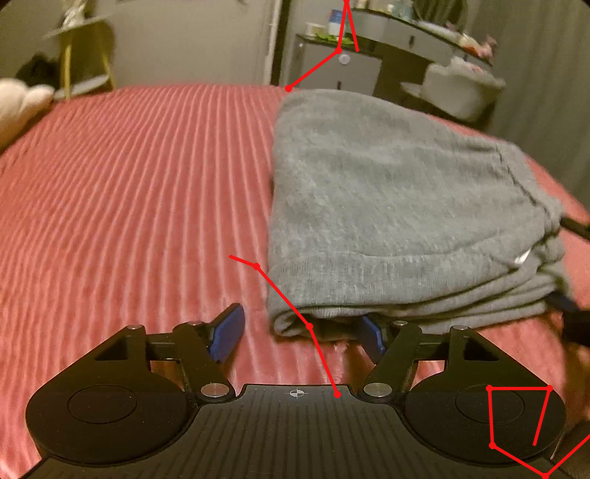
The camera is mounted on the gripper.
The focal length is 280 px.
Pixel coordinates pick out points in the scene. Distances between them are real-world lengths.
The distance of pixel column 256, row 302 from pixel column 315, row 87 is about 132.7 cm.
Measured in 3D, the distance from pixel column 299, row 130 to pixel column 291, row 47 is 137.7 cm.
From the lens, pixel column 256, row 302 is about 16.5 cm away.
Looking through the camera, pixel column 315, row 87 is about 121.3 cm away.
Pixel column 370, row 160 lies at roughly 21.3 cm from the camera.
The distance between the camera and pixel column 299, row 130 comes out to 21.4 cm.
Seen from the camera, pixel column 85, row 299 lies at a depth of 13.7 cm.
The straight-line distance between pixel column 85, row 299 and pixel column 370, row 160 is 23.2 cm.
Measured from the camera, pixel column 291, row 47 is 120.8 cm away.
